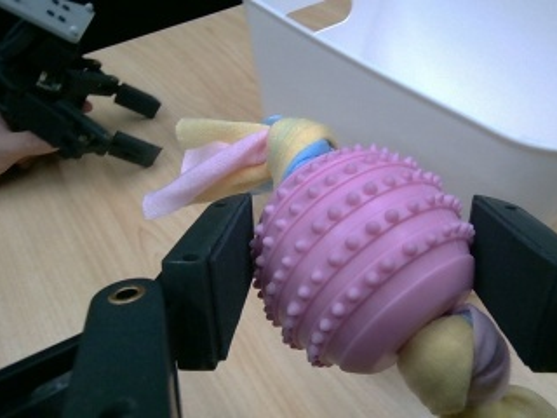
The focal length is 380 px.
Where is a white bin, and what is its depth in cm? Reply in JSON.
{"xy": [500, 87], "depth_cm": 33.0}
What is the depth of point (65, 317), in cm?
25.9
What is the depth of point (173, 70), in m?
0.464
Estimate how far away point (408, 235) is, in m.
0.080
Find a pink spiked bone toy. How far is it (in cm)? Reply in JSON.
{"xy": [364, 262], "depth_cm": 7.8}
